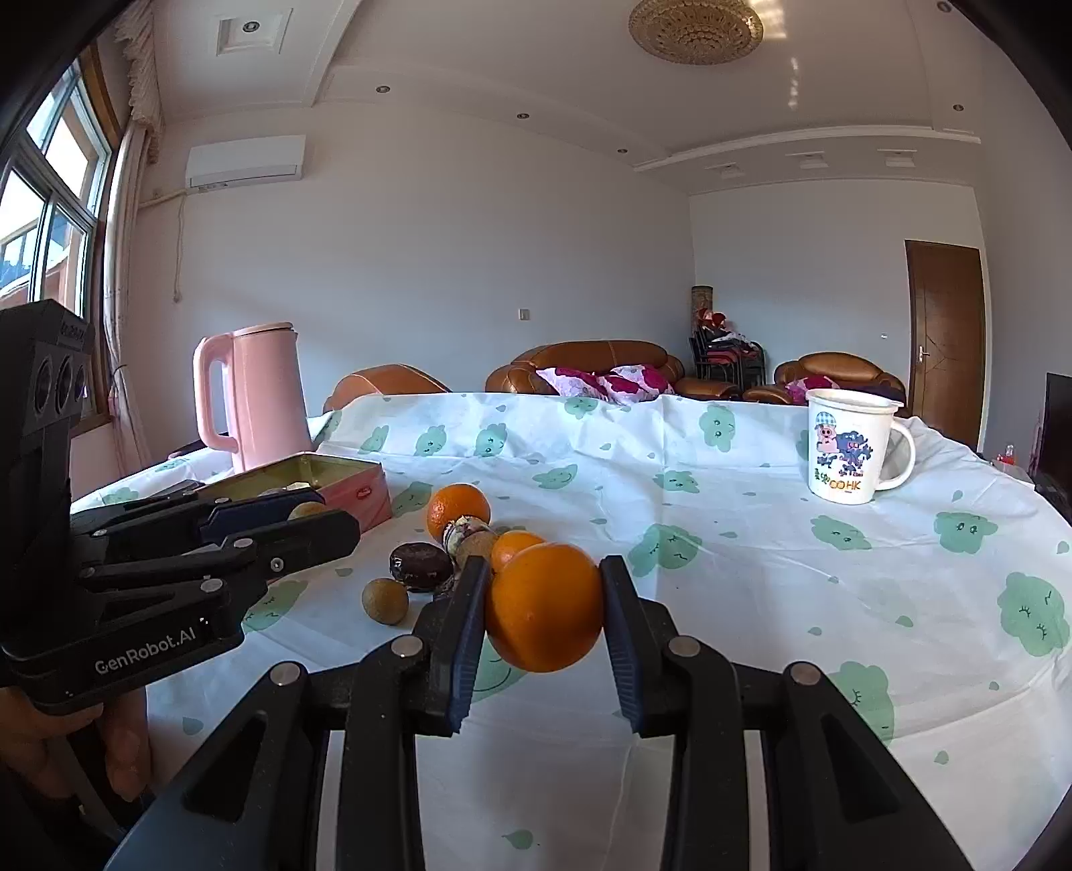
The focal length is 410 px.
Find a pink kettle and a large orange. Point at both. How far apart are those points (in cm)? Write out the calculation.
Pink kettle: pixel (262, 382), depth ≈ 48.6 cm
Large orange: pixel (455, 500), depth ≈ 27.9 cm
Offset in the image plane ≈ 37.0 cm
Depth offset = 48.6 - 27.9 = 20.7 cm
Distance = sqrt(offset in the image plane^2 + depth offset^2) = sqrt(37.0^2 + 20.7^2) = 42.4 cm
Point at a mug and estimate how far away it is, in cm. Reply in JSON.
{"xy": [850, 425], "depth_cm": 28.7}
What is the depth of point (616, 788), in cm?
10.6
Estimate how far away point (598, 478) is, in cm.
40.4
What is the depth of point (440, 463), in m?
0.492
